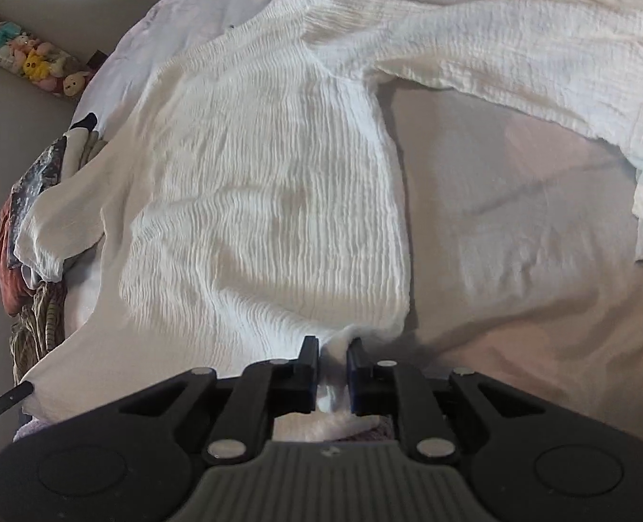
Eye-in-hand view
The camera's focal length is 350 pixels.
- Distance from pixel (x=40, y=133) to pixel (x=421, y=291), in centimeters?
- 232.9 centimeters
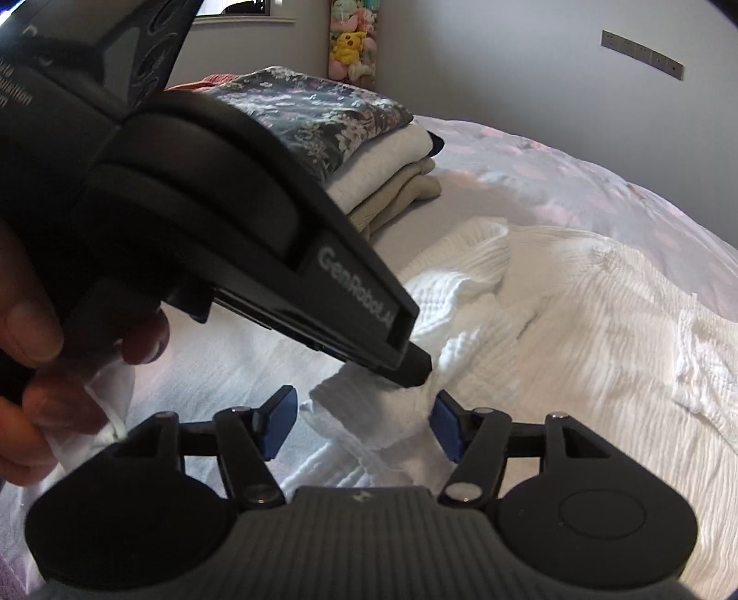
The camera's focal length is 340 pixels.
- Distance from pixel (x=168, y=310) to pixel (x=179, y=164), in centimeters?
- 25.7 centimeters
